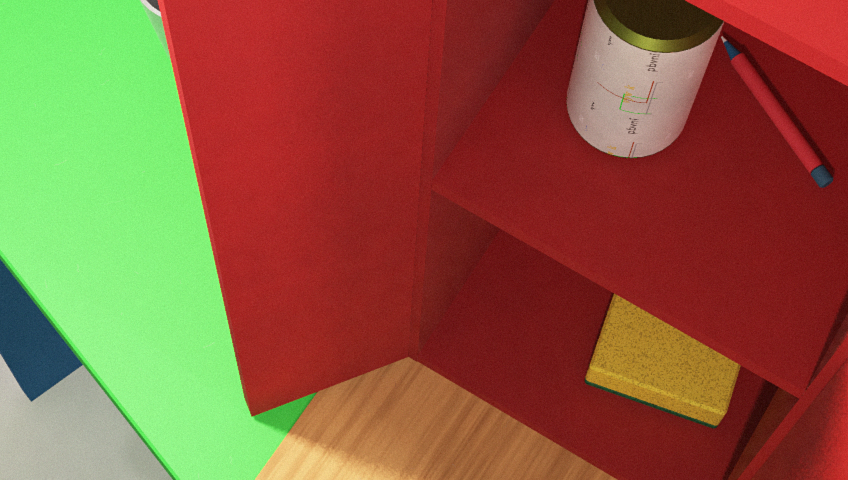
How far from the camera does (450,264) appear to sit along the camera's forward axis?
1.078m

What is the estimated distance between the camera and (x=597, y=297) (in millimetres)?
1170

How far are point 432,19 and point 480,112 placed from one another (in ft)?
0.551

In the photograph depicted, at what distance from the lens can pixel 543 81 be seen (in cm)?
91.7

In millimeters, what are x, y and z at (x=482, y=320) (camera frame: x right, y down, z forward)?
(40, 56, 1161)

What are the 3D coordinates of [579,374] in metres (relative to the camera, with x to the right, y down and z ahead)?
(0.106, 0.092, 1.147)

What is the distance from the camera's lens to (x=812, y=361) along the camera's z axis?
0.857 metres

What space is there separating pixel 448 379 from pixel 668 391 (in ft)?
0.498

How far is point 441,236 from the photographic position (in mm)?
999

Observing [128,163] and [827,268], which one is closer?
[827,268]

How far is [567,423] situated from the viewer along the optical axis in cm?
113.3

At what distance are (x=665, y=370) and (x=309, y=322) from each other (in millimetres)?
251

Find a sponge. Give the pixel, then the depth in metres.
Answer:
(660,366), 1.115 metres

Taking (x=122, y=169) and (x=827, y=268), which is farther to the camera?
(x=122, y=169)

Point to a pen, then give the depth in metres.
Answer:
[779, 116], 0.903 metres

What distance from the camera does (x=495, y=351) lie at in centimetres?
115.2

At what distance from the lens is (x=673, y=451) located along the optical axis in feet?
3.700

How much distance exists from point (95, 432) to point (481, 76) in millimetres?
1307

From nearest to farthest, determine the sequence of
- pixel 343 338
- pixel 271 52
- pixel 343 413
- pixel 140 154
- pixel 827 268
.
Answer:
pixel 271 52 < pixel 827 268 < pixel 343 338 < pixel 343 413 < pixel 140 154
